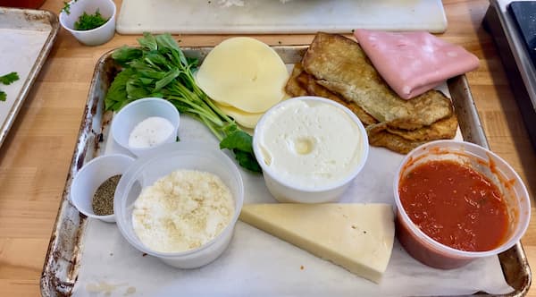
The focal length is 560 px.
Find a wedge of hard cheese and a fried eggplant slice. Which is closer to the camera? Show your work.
Wedge of hard cheese: at (331, 232), depth ≈ 50.3 cm
Fried eggplant slice: at (368, 84), depth ≈ 57.9 cm
Compare the depths: 50.3 < 57.9
Closer to the camera: wedge of hard cheese
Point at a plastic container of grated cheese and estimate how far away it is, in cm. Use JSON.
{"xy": [163, 168], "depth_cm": 53.4}
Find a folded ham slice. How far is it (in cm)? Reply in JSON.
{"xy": [414, 59], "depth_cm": 58.6}
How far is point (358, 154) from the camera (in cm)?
50.7
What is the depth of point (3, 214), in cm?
55.2
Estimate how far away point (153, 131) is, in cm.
57.0
